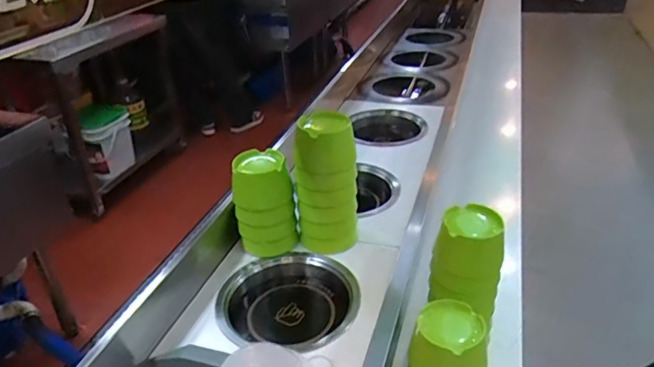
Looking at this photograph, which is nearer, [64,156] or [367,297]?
[367,297]

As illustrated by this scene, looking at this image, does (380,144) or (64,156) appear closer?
(380,144)

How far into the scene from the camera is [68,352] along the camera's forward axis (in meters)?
1.615

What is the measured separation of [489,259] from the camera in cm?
76.1

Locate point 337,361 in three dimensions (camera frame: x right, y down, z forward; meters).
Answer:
(0.015, 0.253, 0.720)

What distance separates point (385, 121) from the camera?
1467 mm

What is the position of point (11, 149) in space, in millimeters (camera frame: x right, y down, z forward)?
(-1043, -112, 1681)

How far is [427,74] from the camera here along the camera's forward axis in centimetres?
172.6

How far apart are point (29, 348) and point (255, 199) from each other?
1.235 metres

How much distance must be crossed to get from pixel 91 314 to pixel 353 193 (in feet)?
4.652

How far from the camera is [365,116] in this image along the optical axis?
146.3 centimetres

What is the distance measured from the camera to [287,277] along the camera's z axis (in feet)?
3.001

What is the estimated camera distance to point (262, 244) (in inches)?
36.58

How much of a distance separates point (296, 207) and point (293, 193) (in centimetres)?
2.8

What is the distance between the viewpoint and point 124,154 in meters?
2.474

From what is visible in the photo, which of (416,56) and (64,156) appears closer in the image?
(416,56)

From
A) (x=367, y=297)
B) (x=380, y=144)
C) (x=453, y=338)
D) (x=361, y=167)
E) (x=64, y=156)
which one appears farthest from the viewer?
(x=64, y=156)

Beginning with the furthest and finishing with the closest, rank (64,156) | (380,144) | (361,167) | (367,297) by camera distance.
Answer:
(64,156) > (380,144) > (361,167) > (367,297)

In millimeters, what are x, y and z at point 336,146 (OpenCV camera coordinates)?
(16, -61, 841)

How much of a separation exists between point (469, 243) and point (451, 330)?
0.424 feet

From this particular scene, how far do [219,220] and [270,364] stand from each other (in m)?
0.397

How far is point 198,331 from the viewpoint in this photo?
3.013 feet

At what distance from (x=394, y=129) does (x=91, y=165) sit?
156.2cm
